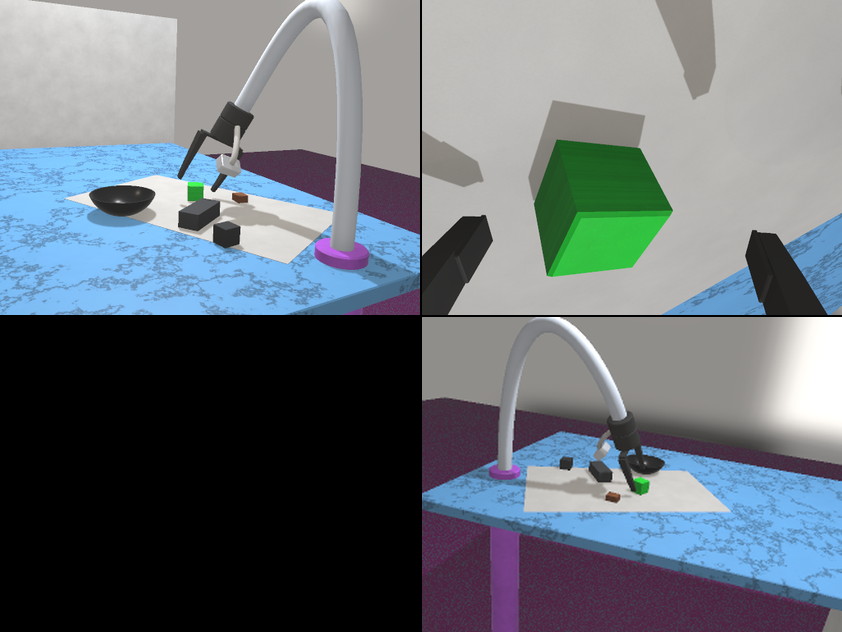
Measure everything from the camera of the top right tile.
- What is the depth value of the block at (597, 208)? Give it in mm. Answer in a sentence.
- From the lens, the block at (597, 208) is about 110 millimeters away.
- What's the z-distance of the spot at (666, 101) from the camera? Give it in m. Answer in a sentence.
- The spot at (666, 101) has a depth from the camera of 0.137 meters.
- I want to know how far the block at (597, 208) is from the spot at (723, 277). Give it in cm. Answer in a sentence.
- A straight line from the block at (597, 208) to the spot at (723, 277) would be 25.6 centimeters long.
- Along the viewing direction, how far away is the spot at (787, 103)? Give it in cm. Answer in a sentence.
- The spot at (787, 103) appears at a camera distance of 16.5 centimeters.
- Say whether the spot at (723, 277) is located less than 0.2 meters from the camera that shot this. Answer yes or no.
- No.
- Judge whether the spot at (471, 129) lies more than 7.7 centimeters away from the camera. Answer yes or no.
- Yes.
